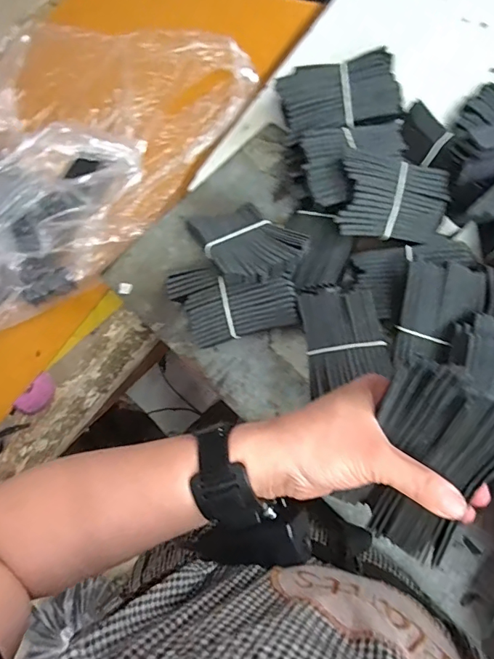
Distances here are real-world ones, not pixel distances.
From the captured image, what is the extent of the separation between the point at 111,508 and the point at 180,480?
4.4 centimetres

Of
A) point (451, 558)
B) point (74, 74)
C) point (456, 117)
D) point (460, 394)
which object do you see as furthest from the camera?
point (74, 74)

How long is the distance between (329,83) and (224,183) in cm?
14.2

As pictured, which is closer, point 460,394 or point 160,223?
point 460,394

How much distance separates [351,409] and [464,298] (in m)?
0.187

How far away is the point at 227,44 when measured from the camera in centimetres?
53.8

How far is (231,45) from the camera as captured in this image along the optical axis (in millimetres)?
536

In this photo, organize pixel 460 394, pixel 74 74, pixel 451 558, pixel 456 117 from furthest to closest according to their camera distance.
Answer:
pixel 74 74
pixel 456 117
pixel 451 558
pixel 460 394

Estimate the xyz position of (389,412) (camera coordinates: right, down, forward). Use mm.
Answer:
(82, 48, 266)

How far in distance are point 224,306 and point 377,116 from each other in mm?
228

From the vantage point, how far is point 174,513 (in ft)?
0.911

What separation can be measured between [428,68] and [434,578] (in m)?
0.497

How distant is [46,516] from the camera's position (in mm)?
275

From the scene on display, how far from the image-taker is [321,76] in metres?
0.449

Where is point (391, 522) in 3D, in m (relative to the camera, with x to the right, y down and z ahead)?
(0.088, 0.117, 0.281)

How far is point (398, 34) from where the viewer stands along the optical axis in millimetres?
513

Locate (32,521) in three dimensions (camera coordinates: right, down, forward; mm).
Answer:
(-127, 113, 274)

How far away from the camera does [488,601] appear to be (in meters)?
0.375

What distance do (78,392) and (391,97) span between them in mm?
464

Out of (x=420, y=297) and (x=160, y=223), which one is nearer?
(x=420, y=297)

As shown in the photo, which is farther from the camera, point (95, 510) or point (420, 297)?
point (420, 297)

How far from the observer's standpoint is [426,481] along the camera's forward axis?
25.2 cm

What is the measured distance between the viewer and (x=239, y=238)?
441 mm
